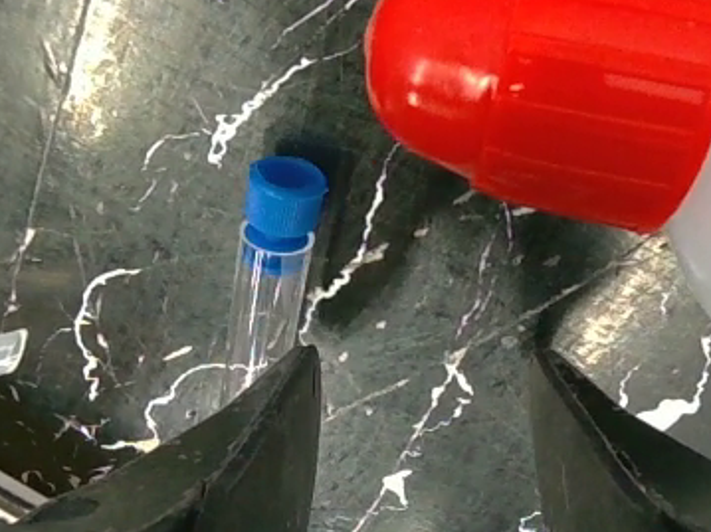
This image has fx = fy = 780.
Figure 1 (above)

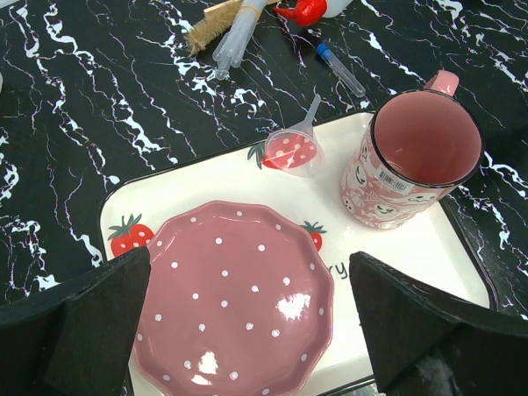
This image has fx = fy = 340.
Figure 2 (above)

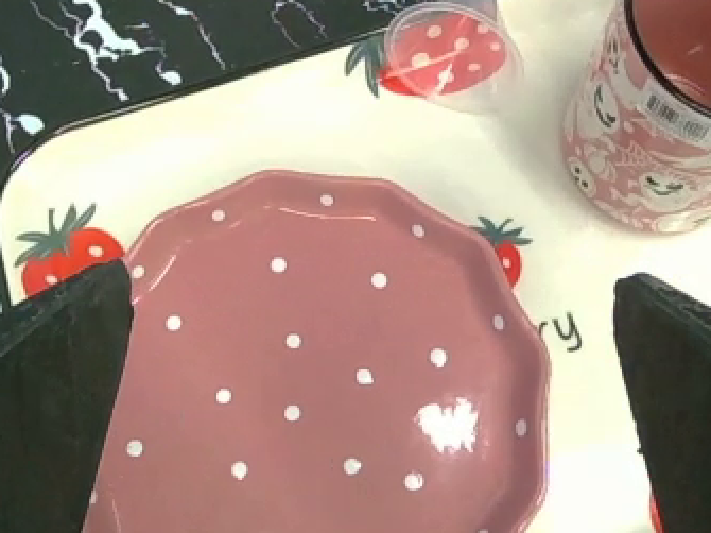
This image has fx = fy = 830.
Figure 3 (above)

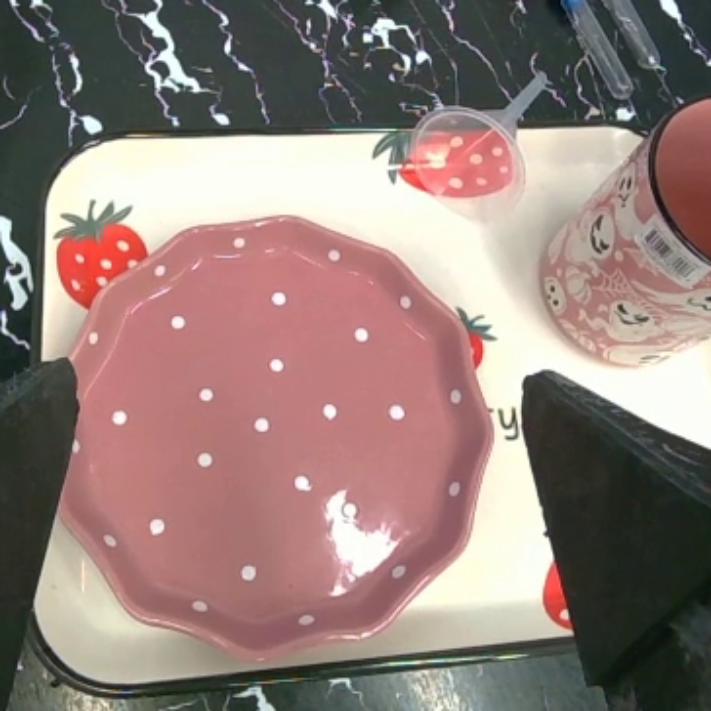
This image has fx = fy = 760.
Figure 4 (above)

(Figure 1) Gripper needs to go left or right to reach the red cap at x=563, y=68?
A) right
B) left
A) right
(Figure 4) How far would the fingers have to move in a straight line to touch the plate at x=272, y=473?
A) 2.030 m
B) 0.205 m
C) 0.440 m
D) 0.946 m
B) 0.205 m
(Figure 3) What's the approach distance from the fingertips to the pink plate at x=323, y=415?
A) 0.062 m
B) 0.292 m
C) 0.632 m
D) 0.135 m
A) 0.062 m
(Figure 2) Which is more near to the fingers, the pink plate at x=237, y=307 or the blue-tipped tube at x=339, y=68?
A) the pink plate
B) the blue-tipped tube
A) the pink plate
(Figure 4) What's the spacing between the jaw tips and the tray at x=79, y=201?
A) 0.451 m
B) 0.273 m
B) 0.273 m
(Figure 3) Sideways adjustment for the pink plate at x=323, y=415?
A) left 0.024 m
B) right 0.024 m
A) left 0.024 m
